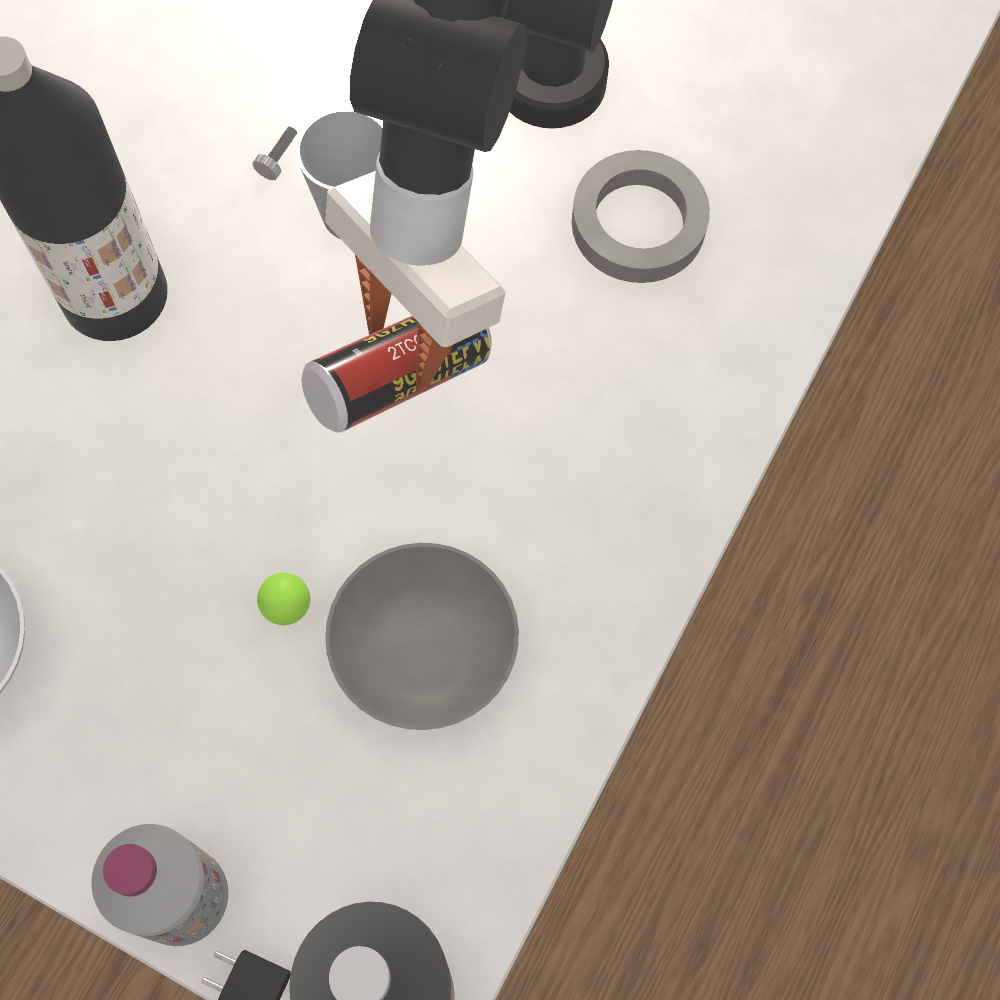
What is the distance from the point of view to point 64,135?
0.976m

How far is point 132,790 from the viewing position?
1077 millimetres

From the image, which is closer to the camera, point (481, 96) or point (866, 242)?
point (481, 96)

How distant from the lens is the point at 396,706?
1088 mm

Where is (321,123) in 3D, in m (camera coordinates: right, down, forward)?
(-0.142, -0.300, 1.175)

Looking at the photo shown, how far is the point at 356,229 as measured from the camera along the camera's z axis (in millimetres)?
960

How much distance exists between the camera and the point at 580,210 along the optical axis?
1.226 m

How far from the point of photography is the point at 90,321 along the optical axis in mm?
1173

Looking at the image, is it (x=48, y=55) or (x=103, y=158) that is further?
(x=48, y=55)

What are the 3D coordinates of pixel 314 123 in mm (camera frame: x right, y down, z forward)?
(-147, -299, 1169)

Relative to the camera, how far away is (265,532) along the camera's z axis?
114.9cm

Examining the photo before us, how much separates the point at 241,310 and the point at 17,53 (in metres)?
0.326

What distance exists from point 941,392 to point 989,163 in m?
0.369

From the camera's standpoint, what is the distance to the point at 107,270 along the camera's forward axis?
1107mm

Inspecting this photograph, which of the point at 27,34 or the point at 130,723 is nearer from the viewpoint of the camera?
the point at 130,723

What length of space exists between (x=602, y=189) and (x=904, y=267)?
35.50 inches

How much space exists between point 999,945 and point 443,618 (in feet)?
3.106
